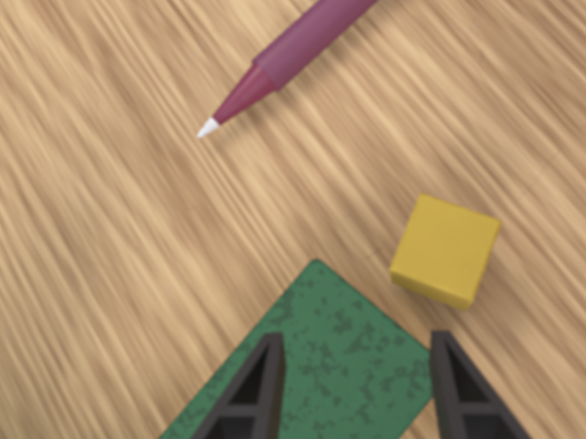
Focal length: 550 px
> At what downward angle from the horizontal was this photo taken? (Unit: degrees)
70°
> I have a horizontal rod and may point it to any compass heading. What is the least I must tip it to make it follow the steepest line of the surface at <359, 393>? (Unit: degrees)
0°
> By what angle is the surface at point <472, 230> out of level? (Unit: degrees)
0°
